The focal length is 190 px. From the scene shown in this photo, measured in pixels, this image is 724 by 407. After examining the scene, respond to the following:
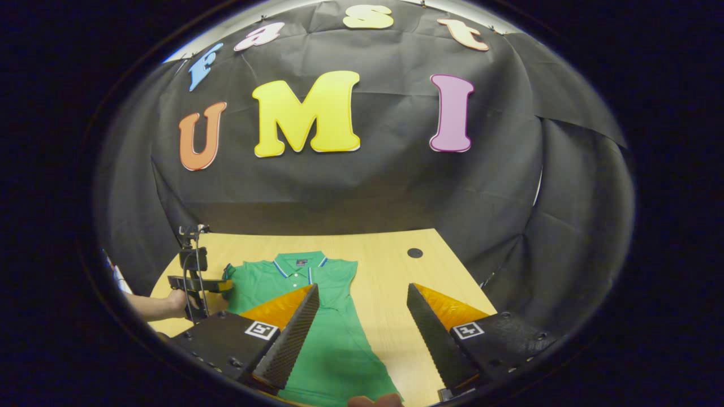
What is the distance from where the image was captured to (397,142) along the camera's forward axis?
505mm

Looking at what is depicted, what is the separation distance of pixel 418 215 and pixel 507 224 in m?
0.40

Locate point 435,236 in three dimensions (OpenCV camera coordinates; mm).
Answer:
(293, 128, 676)

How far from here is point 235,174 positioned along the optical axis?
51.4cm

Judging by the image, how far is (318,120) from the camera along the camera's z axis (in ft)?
1.53

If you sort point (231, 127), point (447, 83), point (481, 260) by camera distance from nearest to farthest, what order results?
1. point (447, 83)
2. point (231, 127)
3. point (481, 260)

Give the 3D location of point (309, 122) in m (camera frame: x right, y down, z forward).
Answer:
(-0.159, -0.291, 0.468)

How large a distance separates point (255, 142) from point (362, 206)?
44.6cm

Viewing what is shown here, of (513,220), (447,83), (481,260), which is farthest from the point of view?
(481,260)

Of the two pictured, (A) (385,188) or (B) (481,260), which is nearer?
(A) (385,188)

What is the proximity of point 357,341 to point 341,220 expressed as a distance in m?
0.46

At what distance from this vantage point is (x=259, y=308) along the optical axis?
0.09 meters

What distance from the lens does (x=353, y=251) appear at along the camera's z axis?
60.5cm

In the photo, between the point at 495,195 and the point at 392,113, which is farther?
the point at 495,195

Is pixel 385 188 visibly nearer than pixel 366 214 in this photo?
Yes

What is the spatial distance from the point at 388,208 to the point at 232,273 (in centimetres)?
60.0

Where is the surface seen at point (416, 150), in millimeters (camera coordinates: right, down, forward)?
(165, -204, 518)

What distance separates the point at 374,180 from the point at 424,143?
0.689ft

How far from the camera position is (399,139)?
1.640ft

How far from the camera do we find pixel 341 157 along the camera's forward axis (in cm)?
52.5

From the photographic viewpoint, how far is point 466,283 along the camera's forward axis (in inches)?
16.79

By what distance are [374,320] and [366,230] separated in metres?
0.40

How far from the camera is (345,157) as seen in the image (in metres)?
0.53
